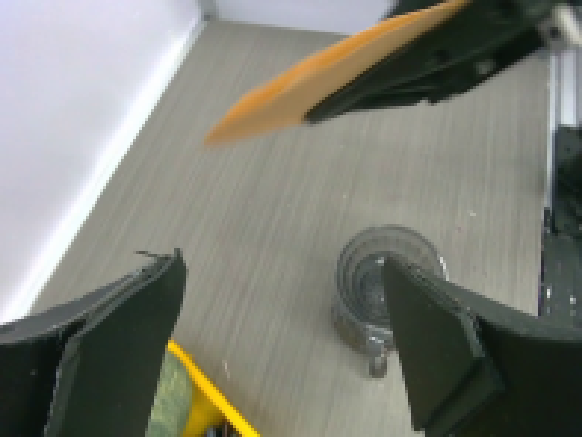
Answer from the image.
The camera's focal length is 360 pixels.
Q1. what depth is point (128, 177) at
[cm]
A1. approximately 63.6 centimetres

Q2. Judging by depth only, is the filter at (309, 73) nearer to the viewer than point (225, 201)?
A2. yes

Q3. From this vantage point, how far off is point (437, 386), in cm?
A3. approximately 9.8 centimetres

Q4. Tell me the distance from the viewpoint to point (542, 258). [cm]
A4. approximately 49.9 centimetres

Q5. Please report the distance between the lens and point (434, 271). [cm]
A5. approximately 34.4 centimetres

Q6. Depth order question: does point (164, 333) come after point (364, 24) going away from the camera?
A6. no

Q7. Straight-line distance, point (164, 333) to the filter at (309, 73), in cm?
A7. approximately 14.0 centimetres

